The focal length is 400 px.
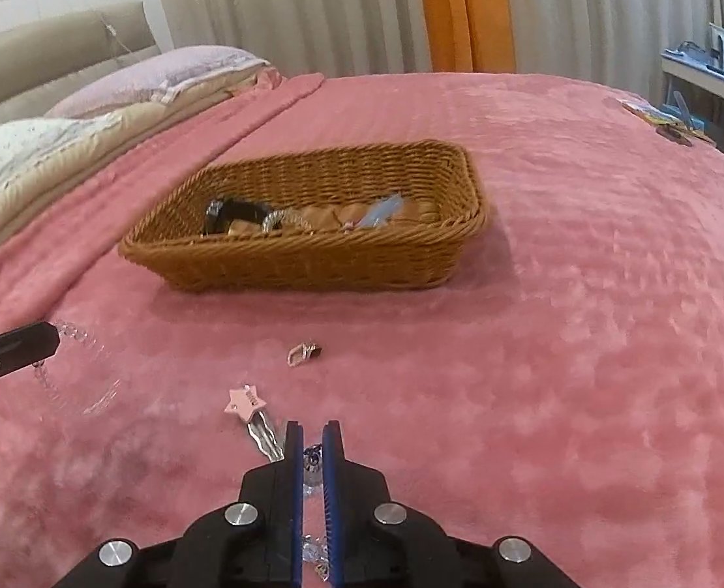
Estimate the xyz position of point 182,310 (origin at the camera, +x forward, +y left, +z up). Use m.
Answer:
(0.303, 0.144, -0.011)

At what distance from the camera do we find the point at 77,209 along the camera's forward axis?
20.54 inches

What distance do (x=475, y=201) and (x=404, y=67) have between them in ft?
6.125

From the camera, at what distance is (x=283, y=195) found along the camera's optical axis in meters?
0.413

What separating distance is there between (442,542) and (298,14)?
221.6 centimetres

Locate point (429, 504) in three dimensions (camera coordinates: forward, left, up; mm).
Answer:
(162, -33, -93)

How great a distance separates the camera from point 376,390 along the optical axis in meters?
0.219

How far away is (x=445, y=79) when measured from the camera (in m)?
1.103

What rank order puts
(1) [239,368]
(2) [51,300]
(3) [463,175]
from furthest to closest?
(2) [51,300], (3) [463,175], (1) [239,368]

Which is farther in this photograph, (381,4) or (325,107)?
(381,4)

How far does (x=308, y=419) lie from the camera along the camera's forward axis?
0.680 feet

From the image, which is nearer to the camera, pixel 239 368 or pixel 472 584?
pixel 472 584

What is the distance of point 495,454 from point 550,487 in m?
0.033

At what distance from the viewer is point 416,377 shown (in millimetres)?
223

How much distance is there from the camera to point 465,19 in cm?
156.0

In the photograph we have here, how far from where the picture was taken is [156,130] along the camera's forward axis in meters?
0.778

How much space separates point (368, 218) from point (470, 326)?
121 millimetres

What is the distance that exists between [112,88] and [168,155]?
39.6 cm

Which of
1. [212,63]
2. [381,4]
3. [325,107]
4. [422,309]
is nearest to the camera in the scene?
[422,309]

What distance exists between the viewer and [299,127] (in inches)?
28.90

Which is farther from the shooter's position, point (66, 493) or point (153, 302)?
point (153, 302)

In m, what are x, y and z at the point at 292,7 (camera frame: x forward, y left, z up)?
(1.653, 0.294, 1.481)

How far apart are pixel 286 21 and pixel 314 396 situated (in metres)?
2.128
